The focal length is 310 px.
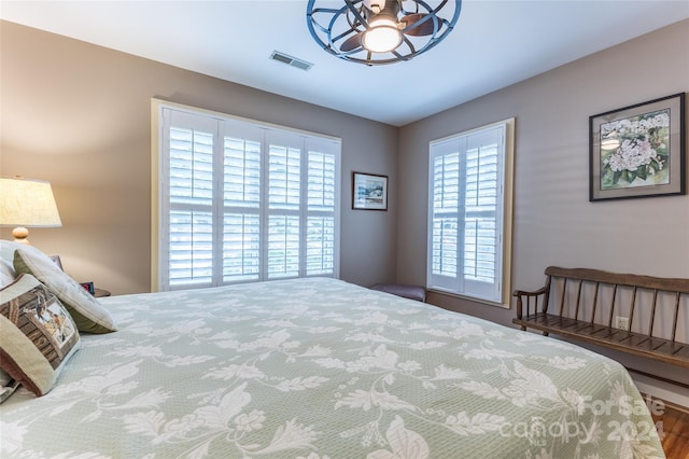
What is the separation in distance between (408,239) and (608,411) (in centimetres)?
316

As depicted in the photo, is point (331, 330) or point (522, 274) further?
point (522, 274)

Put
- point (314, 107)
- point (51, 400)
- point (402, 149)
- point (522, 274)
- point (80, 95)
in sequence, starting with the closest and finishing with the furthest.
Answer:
point (51, 400) → point (80, 95) → point (522, 274) → point (314, 107) → point (402, 149)

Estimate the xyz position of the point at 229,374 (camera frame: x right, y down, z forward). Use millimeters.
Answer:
(-351, 443, 936)

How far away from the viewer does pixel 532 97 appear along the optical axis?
9.28 ft

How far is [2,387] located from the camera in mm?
774

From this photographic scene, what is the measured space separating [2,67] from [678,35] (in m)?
4.61

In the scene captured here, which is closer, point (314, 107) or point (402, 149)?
point (314, 107)

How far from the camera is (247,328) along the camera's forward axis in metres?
1.37

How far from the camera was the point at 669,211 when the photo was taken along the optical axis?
2.08 metres

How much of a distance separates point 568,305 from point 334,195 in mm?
2504

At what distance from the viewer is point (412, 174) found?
402cm

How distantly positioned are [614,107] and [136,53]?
3818 mm

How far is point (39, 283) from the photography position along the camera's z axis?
3.49 ft

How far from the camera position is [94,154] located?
2.42 m

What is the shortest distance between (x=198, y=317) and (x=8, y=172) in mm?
1951

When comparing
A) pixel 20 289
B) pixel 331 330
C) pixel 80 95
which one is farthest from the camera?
pixel 80 95

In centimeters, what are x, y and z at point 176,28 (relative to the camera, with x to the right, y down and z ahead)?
(-121, -144, 220)

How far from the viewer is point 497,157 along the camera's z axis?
3029mm

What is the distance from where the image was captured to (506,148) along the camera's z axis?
297cm

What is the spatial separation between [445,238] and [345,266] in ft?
4.05

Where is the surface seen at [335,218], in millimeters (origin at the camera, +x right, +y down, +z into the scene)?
(-110, -135, 3662)
